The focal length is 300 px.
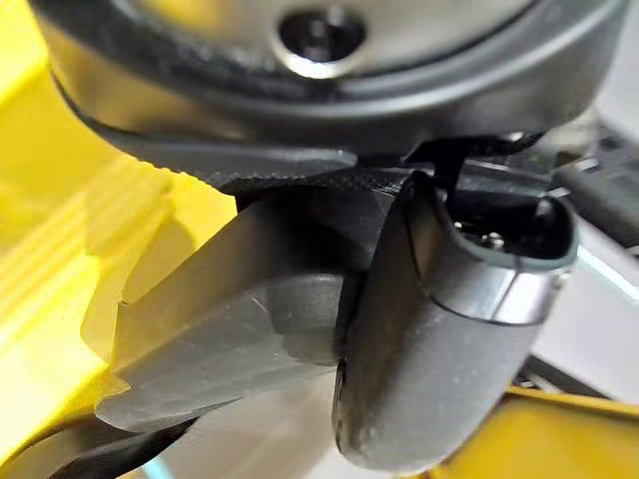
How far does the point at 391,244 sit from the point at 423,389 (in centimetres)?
3.6

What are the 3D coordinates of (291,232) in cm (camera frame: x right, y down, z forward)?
(-1.1, -0.8, 8.6)

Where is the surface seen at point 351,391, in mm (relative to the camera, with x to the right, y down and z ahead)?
(7, 40, 90)

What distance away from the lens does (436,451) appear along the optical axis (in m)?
0.090

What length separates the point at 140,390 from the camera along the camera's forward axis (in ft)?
0.457

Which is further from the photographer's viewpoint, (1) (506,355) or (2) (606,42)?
(1) (506,355)

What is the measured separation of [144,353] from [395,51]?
134 millimetres

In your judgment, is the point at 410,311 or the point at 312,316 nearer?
the point at 410,311

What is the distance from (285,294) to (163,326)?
6.2cm

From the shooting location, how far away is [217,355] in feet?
0.356

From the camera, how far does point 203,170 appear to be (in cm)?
6.4

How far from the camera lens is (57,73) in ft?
0.168

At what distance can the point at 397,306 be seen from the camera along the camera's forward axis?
66mm

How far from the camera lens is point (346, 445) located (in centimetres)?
10.0

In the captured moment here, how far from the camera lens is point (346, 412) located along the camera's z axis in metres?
0.094

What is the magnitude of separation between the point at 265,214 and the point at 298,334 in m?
0.039

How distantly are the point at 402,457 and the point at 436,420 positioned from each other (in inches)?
0.89

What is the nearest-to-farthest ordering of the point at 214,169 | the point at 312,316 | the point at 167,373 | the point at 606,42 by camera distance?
the point at 606,42 → the point at 214,169 → the point at 312,316 → the point at 167,373

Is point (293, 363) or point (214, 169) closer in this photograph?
point (214, 169)

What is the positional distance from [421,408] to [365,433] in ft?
0.073

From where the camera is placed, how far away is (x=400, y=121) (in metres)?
0.049

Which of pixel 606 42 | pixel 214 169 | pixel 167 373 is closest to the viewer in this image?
pixel 606 42

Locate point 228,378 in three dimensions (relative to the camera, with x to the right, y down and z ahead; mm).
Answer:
(-40, 48, 121)
